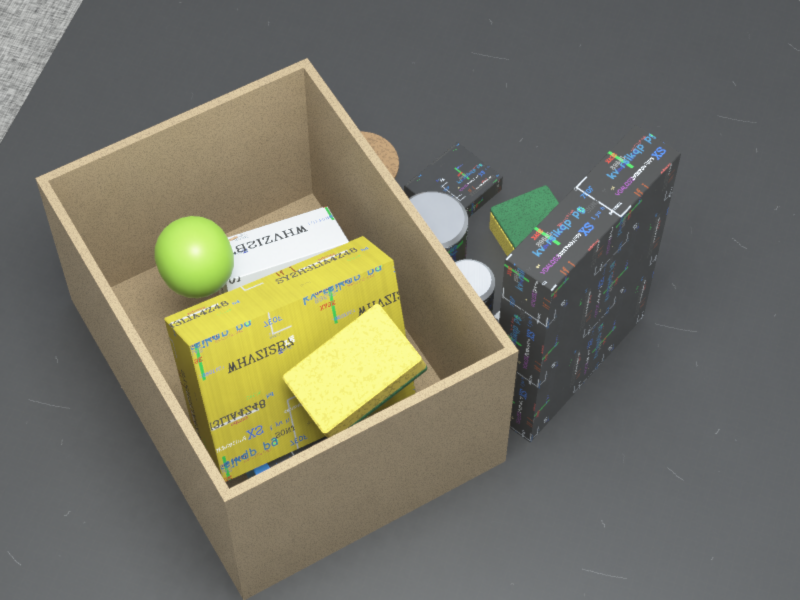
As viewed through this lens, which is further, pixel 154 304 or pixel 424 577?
pixel 154 304

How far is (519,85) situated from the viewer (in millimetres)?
2014

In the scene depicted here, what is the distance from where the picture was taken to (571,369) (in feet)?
5.668

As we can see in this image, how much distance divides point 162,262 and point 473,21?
590mm

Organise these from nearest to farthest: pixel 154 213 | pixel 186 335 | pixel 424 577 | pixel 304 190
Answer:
pixel 186 335 → pixel 424 577 → pixel 154 213 → pixel 304 190

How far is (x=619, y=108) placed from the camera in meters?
1.996

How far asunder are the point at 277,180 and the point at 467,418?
400mm

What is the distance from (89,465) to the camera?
1.749m

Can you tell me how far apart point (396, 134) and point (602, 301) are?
40.9 centimetres

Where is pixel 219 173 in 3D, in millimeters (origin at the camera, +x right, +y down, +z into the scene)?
(-189, -133, 1806)

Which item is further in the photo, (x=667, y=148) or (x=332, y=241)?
(x=332, y=241)

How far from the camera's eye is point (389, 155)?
1.954 metres

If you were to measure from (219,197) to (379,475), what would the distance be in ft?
1.294

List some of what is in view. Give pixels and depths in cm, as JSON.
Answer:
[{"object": "box", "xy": [458, 179], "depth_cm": 190.9}]

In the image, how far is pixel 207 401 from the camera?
160.0 centimetres

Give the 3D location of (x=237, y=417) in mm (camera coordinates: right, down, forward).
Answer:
(-153, 111, 1625)

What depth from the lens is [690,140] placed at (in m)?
1.972

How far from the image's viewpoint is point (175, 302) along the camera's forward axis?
6.069 ft
